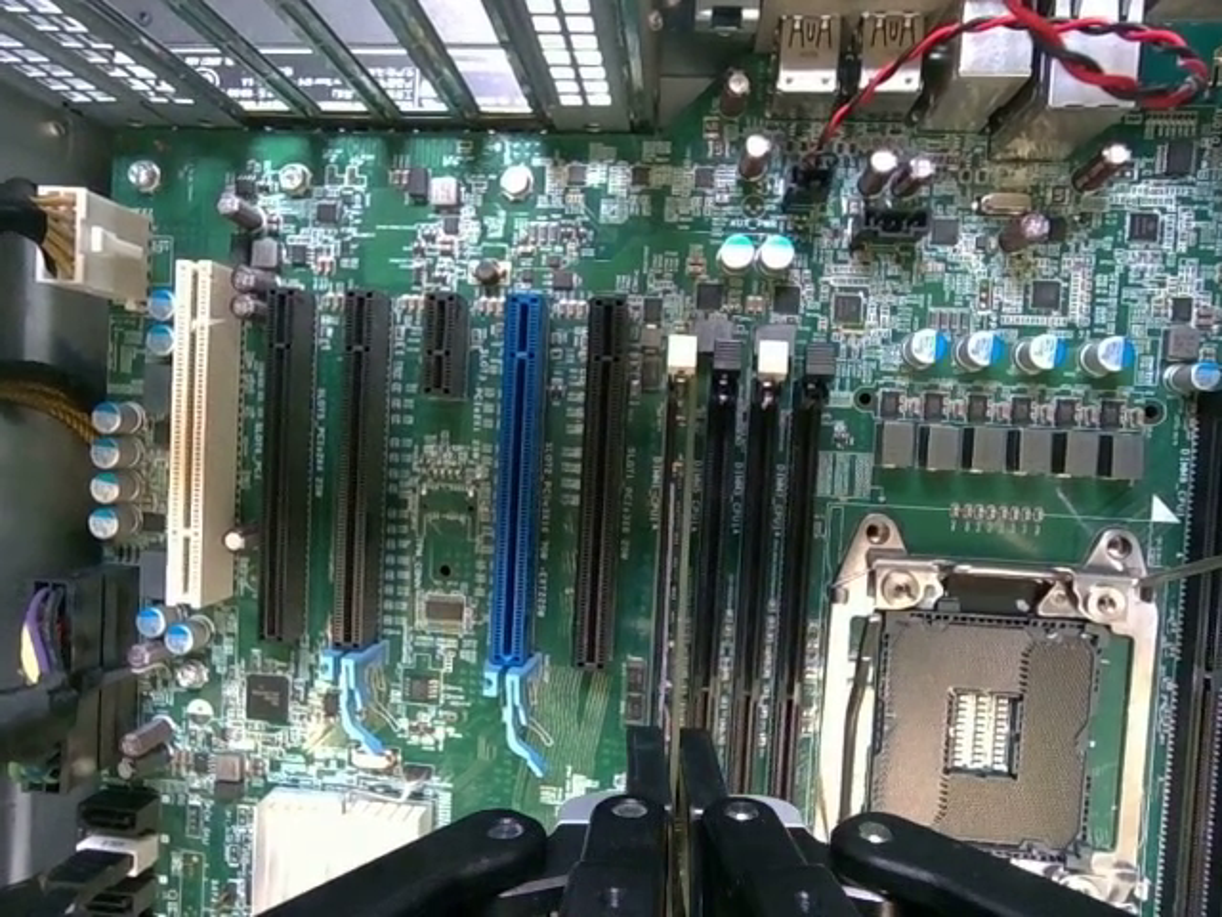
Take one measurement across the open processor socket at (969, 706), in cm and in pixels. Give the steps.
True size ≈ 7.8 cm
Endpoints: (825, 696), (1154, 719)
Size in pixels = √((1154 - 825)² + (719 - 696)²) = 330 px
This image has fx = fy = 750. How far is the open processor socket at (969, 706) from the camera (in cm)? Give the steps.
Depth = focal length · true size / size in pixels = 750 · 7.8 / 330 = 17.7 cm
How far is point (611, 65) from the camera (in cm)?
15.6
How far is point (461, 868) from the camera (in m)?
0.085
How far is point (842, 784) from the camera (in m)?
0.186
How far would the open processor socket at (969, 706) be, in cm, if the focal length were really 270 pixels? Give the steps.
Depth = focal length · true size / size in pixels = 270 · 7.8 / 330 = 6.4 cm
